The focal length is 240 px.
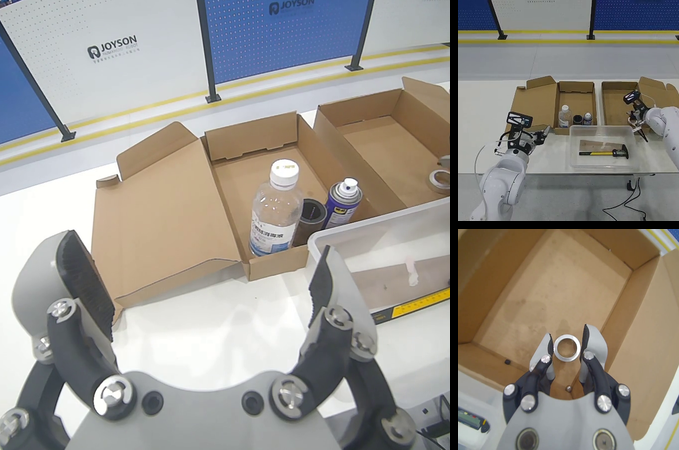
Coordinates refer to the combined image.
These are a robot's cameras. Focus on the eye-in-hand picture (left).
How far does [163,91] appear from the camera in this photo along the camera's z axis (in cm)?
224.5

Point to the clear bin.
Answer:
(387, 219)

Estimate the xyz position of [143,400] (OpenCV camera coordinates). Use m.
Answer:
(-0.021, 0.045, 0.057)

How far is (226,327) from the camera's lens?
349mm

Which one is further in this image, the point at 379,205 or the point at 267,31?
the point at 267,31

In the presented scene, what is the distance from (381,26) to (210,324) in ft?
10.317

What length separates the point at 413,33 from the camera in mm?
2357

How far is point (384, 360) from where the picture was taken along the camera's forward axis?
0.313 metres

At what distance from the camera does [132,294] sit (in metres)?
0.328

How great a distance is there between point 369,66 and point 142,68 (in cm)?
218.5

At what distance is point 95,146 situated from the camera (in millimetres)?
2099

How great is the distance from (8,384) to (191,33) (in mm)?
2453

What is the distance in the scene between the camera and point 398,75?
2.291 meters

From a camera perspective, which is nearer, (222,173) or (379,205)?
(379,205)

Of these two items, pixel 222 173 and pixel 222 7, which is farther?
pixel 222 7

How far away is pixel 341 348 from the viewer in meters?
0.076

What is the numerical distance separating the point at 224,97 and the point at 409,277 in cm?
236.6

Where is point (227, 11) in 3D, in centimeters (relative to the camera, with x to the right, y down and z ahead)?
(2.7, -171.2, 190.2)
